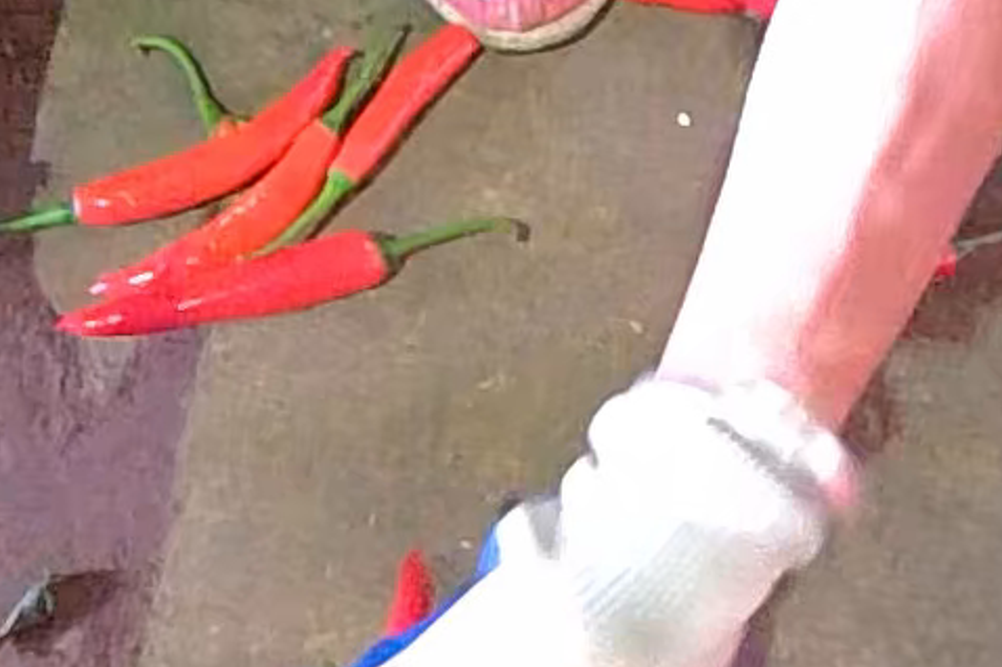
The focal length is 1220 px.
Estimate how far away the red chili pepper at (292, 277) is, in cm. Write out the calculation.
Edge pixels: (77, 337), (515, 219)
Real size ≈ 14.9 cm
Apparent size = √((515 - 77)² + (337 - 219)²) = 454 px
Depth = focal length × real size / apparent size = 1220 × 14.9 / 454 = 40.0 cm
